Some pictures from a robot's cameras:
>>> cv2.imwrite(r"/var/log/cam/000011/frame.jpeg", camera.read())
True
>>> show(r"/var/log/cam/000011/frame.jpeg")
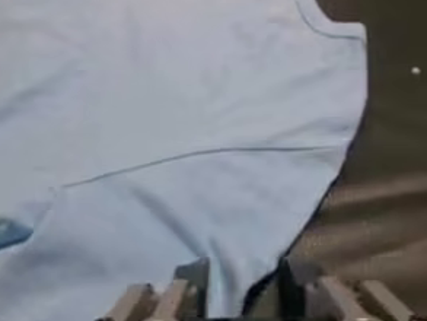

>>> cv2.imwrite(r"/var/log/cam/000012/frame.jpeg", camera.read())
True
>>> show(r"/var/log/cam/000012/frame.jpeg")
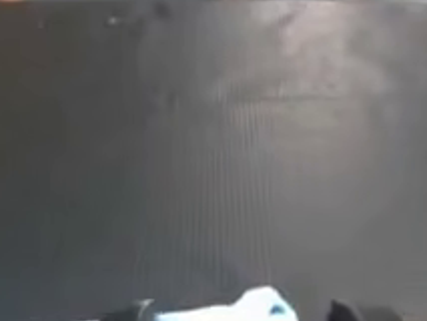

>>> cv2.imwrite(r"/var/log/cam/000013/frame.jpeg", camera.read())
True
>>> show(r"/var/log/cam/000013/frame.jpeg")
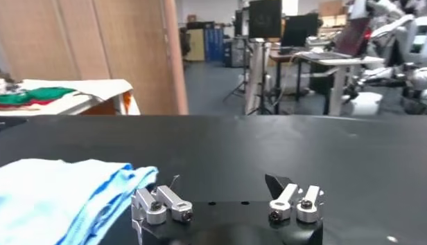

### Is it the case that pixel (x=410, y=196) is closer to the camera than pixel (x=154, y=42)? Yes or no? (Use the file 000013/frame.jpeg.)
Yes

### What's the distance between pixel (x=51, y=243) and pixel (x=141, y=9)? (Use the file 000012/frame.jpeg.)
~23.2 centimetres

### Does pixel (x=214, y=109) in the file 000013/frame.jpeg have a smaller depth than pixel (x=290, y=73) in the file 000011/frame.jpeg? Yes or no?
No

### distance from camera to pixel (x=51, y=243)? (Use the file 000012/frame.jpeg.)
~26.5 centimetres

